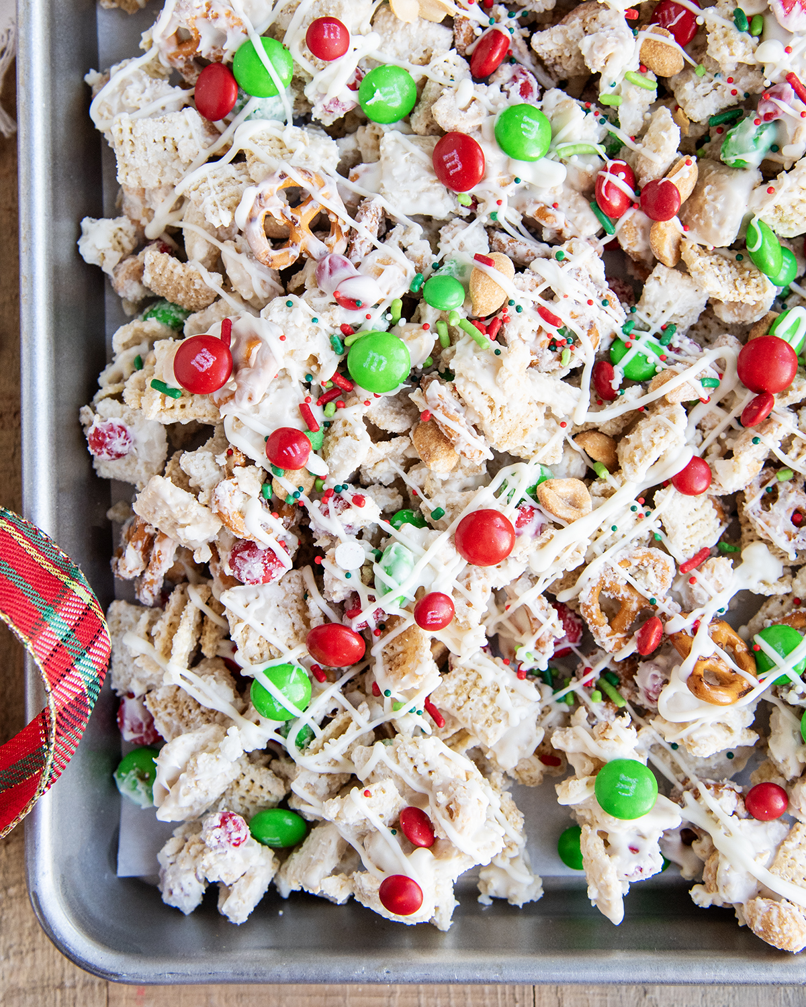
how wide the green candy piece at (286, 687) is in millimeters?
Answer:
14 mm
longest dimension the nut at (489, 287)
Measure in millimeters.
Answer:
15 mm
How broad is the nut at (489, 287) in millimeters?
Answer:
9 mm
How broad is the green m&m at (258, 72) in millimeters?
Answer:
14 mm
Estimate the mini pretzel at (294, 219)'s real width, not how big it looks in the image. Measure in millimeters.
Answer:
23 mm
